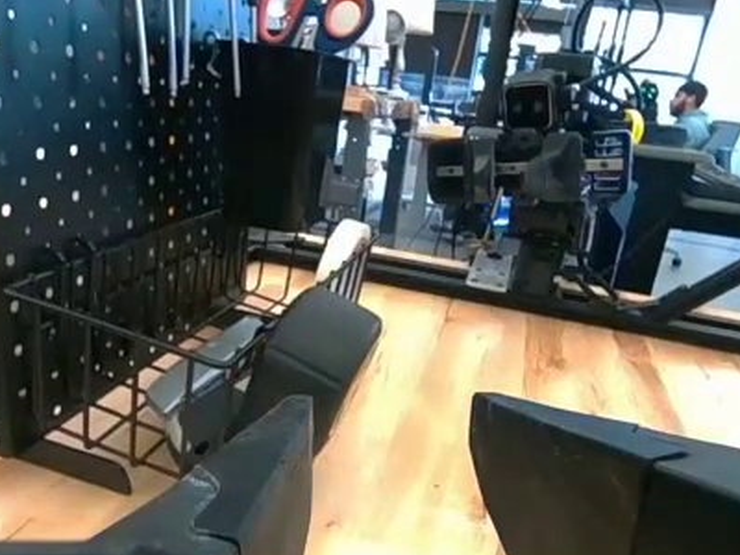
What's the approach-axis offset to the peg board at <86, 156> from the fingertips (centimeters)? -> 26.2 centimeters.
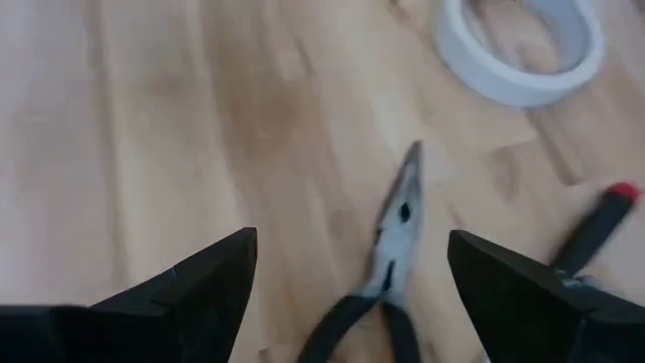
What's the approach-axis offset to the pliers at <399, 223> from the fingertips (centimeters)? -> 4.2 centimeters.
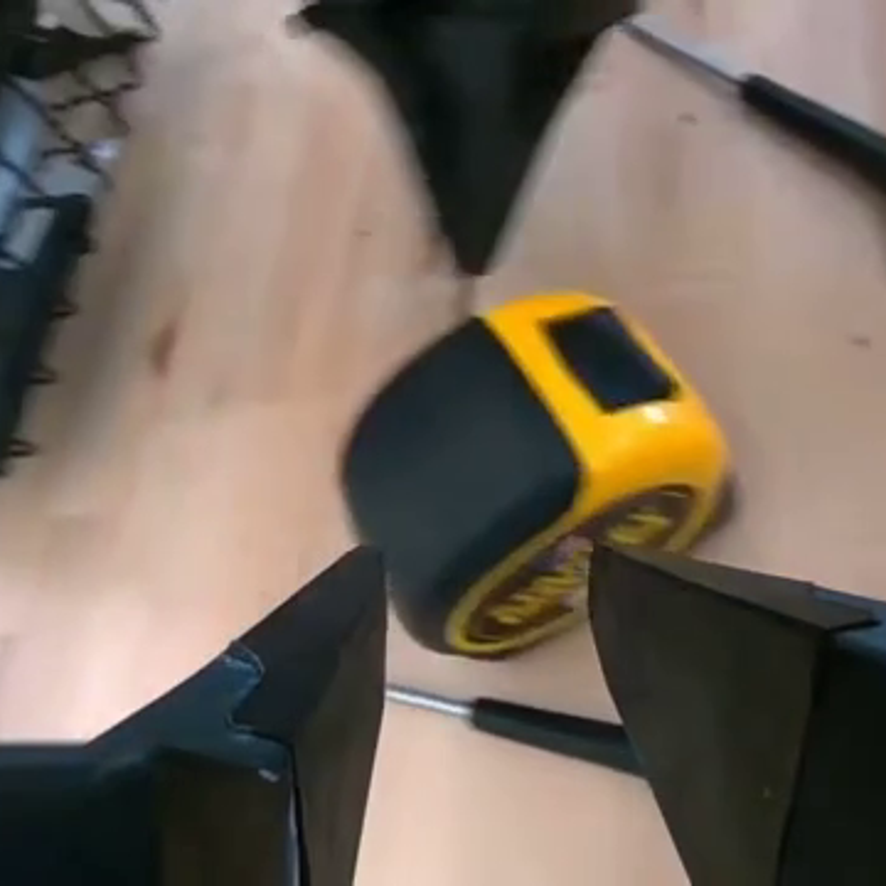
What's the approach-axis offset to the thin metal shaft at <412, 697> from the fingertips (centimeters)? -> 8.5 centimeters.
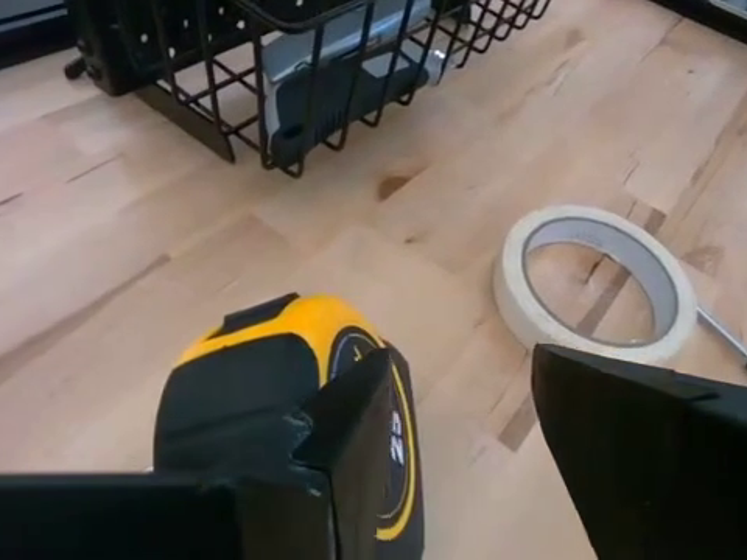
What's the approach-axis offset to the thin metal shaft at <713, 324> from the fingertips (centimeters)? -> 14.9 centimeters.
